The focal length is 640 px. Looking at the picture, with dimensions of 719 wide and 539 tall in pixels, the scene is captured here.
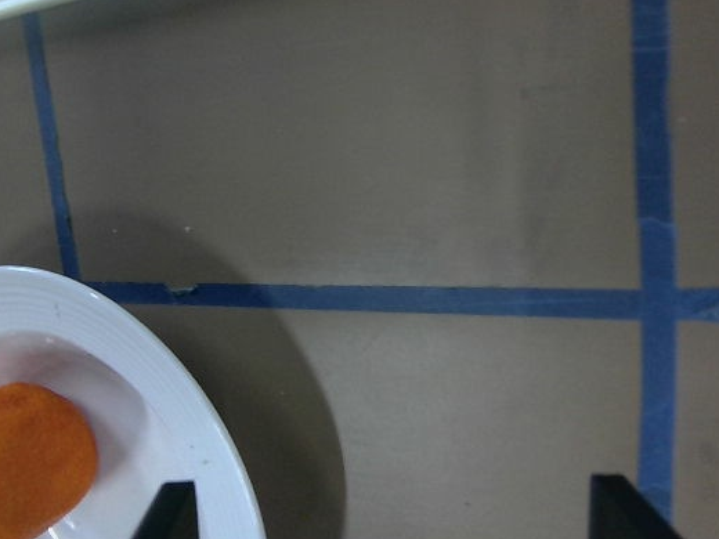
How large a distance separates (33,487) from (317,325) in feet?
0.451

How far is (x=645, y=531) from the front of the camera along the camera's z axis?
121 mm

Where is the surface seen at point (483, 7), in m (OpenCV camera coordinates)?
(0.039, -0.083, 0.203)

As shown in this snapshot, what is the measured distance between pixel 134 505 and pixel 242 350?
102 mm

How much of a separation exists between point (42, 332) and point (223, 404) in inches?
3.24

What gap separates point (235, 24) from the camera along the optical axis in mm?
237

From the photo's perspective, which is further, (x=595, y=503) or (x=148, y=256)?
(x=148, y=256)

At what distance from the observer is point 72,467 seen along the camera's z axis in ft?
0.928

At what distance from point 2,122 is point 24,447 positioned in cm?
14.8

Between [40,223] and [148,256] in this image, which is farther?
[40,223]

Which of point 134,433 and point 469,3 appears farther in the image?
point 134,433

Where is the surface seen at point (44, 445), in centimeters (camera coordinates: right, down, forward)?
(-13.5, 7.5, 27.2)

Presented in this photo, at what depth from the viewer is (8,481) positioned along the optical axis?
0.256 meters

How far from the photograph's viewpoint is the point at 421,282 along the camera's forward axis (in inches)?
9.09

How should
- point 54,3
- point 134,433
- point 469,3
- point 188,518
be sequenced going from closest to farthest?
point 188,518
point 469,3
point 54,3
point 134,433

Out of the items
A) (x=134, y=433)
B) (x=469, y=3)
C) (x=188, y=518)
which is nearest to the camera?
(x=188, y=518)

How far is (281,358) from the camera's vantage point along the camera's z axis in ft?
0.854

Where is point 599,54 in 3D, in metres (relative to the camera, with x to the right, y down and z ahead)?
(0.072, -0.064, 0.194)

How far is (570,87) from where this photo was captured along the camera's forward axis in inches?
7.81

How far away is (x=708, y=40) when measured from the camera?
18.2 cm

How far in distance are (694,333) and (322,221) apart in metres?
0.129

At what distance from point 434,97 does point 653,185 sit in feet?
0.241

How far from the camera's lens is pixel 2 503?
9.95 inches
